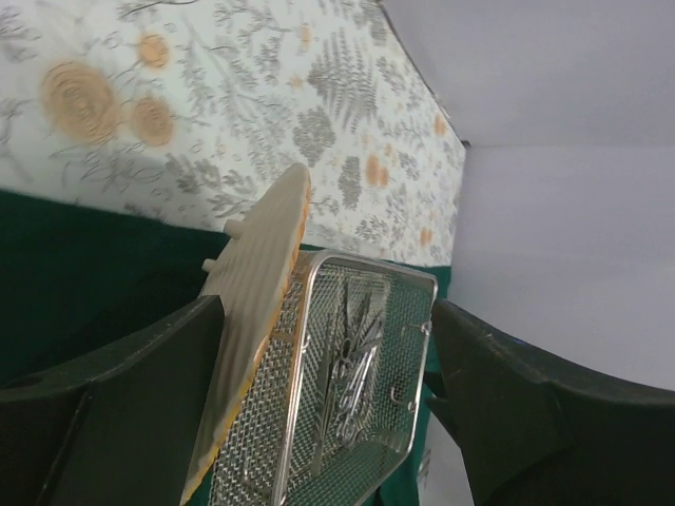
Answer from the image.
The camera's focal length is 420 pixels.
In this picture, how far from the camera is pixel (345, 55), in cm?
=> 42.4 centimetres
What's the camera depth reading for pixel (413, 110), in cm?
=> 62.3 centimetres
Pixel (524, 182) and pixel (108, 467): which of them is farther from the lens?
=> pixel (524, 182)
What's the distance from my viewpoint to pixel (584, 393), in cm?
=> 6.5 centimetres
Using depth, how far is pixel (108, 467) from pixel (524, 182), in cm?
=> 101.6 centimetres
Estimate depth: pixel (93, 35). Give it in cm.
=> 20.3 centimetres
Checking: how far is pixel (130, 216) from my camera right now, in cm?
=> 22.7 centimetres
